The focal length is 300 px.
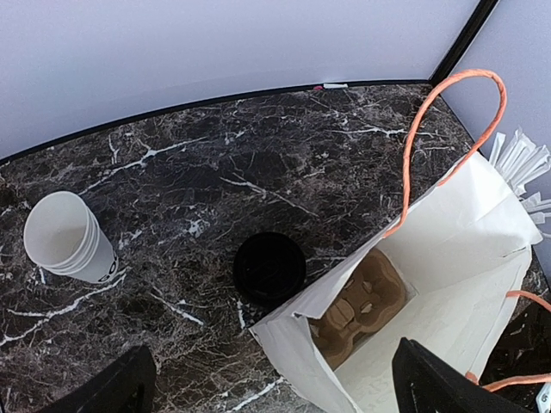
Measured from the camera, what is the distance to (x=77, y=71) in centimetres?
38.7

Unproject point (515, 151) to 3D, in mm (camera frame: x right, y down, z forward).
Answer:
(383, -86, 341)

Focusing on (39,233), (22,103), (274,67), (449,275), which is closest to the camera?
(39,233)

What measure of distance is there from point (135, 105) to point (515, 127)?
0.895 m

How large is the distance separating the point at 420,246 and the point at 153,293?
356 millimetres

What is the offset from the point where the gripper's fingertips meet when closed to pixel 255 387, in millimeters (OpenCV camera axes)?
(-20, 186, 251)

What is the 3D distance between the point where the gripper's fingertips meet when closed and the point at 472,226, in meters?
0.251

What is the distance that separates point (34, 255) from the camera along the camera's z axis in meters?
0.244

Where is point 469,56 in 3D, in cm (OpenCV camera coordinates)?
(56.2, -42.2, 61.5)

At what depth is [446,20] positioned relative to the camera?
0.539m

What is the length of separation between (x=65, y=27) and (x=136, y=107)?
0.729 ft

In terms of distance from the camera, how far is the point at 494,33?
1.685 feet

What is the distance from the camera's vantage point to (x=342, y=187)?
1.643 ft

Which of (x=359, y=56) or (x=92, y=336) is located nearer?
(x=92, y=336)

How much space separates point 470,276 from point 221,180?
382 millimetres

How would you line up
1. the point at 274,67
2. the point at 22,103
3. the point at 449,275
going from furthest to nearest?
the point at 274,67, the point at 22,103, the point at 449,275

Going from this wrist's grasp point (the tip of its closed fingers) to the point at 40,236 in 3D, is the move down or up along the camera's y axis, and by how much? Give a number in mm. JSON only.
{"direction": "up", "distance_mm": 23}

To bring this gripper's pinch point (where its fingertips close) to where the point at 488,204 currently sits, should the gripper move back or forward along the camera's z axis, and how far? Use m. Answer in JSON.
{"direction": "forward", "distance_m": 0.129}

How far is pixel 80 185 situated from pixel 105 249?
0.605 ft

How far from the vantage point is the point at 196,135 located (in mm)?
508

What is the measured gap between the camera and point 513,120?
1.820 ft

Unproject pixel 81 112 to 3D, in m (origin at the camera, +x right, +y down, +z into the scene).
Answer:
(-0.355, -0.181, 0.464)

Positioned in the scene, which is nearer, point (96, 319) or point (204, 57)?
point (96, 319)

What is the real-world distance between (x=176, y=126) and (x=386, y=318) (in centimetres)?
46.9

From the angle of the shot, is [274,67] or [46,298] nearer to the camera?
[46,298]

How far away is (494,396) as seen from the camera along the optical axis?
0.160 ft

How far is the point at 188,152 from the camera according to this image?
1.606 feet
